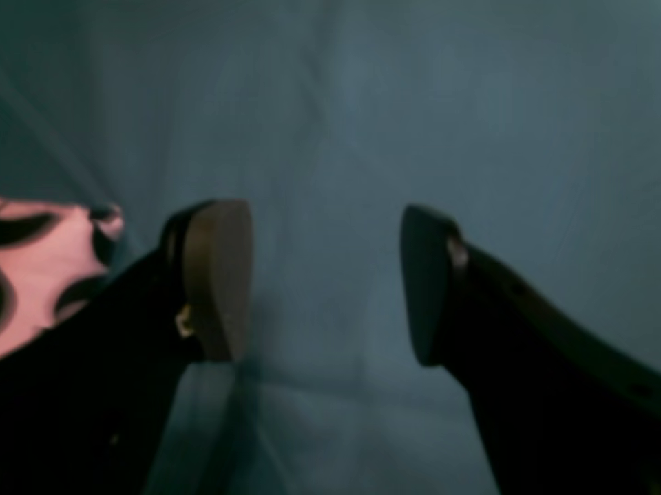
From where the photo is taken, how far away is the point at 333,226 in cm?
19.8

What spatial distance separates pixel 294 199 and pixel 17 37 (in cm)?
22.2

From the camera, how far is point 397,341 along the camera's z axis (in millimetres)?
184

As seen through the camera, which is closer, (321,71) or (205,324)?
(205,324)

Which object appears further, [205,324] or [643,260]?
[643,260]

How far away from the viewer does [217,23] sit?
22.3 cm

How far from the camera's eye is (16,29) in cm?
24.3

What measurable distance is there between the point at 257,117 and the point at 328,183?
0.056m

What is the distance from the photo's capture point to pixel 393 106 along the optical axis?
0.670 ft

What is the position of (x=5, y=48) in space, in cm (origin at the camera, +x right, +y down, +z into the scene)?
(-21.5, -13.2, 24.2)

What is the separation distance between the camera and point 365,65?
0.210 metres

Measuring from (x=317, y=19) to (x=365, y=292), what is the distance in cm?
15.9

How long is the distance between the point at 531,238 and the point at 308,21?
171mm

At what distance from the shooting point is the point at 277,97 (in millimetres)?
212

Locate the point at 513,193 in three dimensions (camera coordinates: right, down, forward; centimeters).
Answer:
(9.1, -2.7, 19.0)

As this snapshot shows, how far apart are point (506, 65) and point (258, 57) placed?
0.450ft

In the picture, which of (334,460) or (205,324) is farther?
(334,460)

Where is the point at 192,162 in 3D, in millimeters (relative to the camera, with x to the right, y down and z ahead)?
(-78, -48, 212)

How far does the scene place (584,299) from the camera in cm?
17.7

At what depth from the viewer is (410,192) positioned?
0.645 feet

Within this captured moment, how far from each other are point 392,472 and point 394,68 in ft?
0.673
